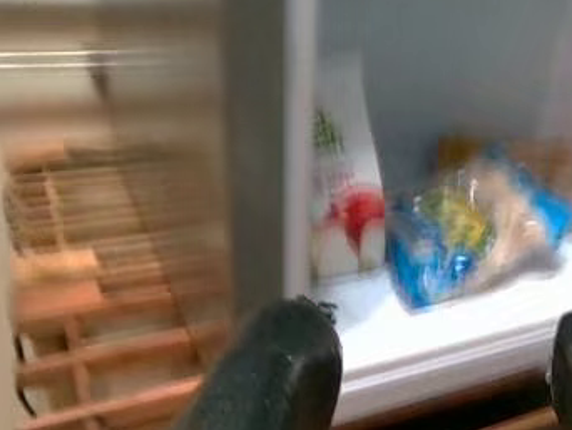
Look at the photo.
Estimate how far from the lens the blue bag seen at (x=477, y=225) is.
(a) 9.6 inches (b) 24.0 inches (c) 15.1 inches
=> c
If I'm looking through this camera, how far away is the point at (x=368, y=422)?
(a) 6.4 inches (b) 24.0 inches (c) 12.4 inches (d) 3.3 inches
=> c
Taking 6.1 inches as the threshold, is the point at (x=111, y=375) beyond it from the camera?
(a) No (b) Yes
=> b
